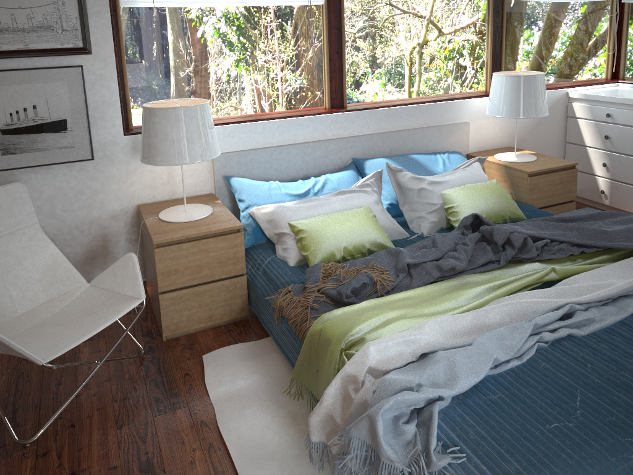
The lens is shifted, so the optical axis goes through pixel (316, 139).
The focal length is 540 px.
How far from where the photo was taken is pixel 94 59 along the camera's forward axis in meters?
2.82

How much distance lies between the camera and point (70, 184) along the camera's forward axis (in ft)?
9.44

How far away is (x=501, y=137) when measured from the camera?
4.08 meters

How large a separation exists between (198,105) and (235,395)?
130cm

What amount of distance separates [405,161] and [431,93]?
2.20ft

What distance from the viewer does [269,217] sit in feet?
9.45

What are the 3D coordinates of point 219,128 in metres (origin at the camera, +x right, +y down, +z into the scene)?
(-0.57, -0.06, 3.16)

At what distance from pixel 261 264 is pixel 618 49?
12.1 ft

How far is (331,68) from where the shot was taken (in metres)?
3.54

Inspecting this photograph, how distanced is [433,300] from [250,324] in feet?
3.39

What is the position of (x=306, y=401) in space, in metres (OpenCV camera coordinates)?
(-0.04, 1.03, 2.12)

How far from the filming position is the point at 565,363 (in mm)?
1823

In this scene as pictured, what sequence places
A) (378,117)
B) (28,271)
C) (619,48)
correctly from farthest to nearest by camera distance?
(619,48)
(378,117)
(28,271)

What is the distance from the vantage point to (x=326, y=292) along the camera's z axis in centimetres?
228

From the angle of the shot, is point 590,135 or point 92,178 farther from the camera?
point 590,135

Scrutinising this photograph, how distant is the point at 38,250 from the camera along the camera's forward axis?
8.16ft

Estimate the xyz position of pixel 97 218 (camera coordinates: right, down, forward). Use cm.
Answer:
(-120, 43, 296)

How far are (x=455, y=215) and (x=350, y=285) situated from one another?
1.00m

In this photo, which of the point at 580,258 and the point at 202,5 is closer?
the point at 580,258

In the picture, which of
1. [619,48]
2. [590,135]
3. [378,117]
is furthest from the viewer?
[619,48]

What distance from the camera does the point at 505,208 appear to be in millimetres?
3045

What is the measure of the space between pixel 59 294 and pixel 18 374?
367 mm
